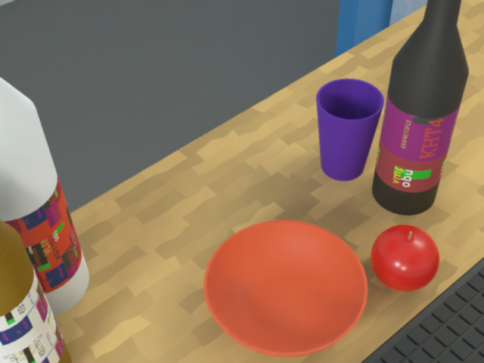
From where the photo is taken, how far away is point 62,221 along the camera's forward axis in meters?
0.643

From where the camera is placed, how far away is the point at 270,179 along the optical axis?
834 mm

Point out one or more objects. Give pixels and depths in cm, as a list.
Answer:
- cup (343, 134): 76.1 cm

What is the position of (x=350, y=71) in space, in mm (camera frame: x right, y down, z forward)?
(159, -161, 981)

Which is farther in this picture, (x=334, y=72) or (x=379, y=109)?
(x=334, y=72)

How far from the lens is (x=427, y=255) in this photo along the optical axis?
0.673m

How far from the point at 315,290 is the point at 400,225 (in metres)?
0.112

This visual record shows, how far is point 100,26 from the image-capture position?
103.19 inches

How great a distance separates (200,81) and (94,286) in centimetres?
169.7

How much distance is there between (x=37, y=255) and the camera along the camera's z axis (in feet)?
2.083

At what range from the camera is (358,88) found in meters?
0.797

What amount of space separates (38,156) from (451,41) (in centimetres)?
39.4

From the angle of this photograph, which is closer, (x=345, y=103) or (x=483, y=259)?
(x=483, y=259)

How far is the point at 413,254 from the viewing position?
0.671 m

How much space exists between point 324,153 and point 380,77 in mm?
222

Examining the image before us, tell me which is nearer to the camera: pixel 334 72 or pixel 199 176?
pixel 199 176

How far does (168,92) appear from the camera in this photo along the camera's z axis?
232.3cm

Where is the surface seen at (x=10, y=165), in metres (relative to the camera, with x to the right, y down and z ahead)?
(-0.191, -0.013, 0.553)
